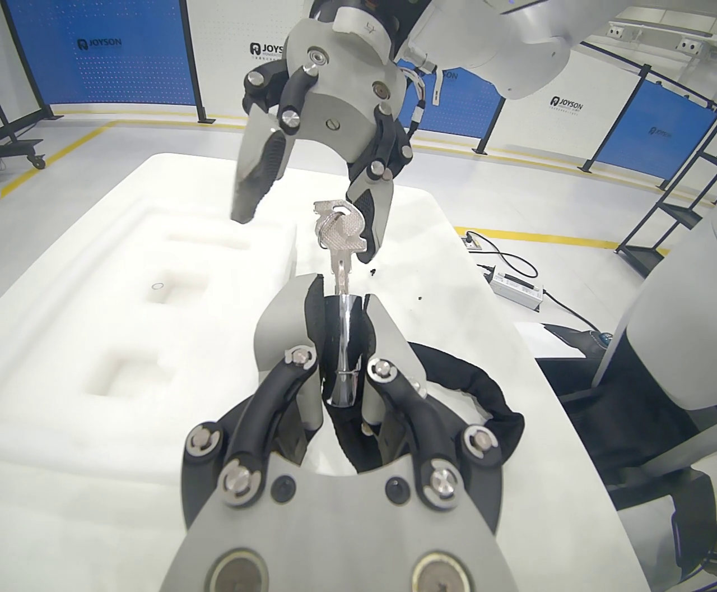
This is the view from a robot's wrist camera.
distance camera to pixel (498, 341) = 0.324 m
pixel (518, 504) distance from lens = 0.201 m
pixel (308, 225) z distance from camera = 0.435 m
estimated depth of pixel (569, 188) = 2.593 m
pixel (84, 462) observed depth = 0.146 m
